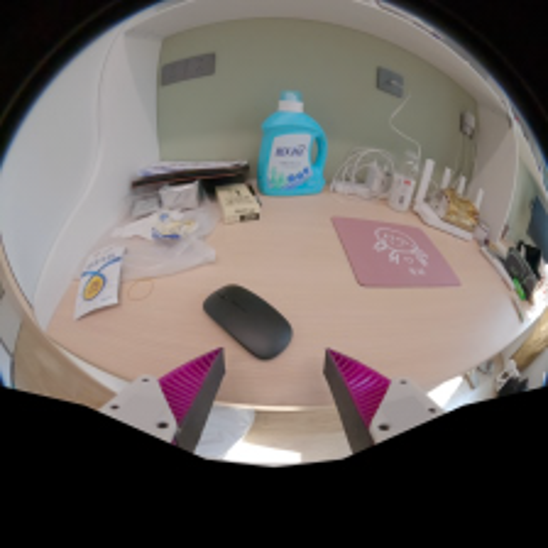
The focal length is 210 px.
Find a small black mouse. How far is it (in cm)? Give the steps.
Location: (258, 326)
Edge pixels: (233, 337), (266, 301)
Apparent size = √((266 − 233)² + (337 − 301)²) = 49 px
Physical size ≈ 5.5 cm
Distance = focal length × physical size ÷ apparent size = 210 × 5.5 ÷ 49 = 23.6 cm
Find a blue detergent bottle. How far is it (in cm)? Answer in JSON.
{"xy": [287, 167], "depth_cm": 46.4}
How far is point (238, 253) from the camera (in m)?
0.340
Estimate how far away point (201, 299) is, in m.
0.265
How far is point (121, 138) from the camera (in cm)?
33.3
